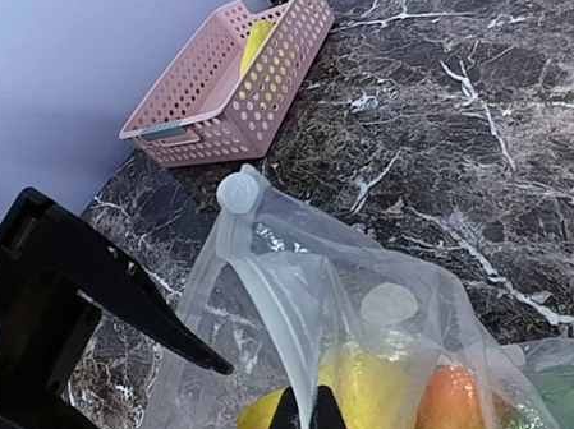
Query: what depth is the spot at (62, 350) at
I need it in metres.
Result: 0.173 metres
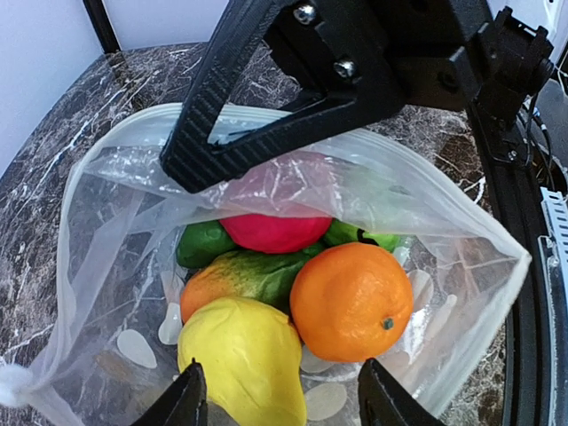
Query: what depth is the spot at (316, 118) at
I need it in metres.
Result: 0.092 metres
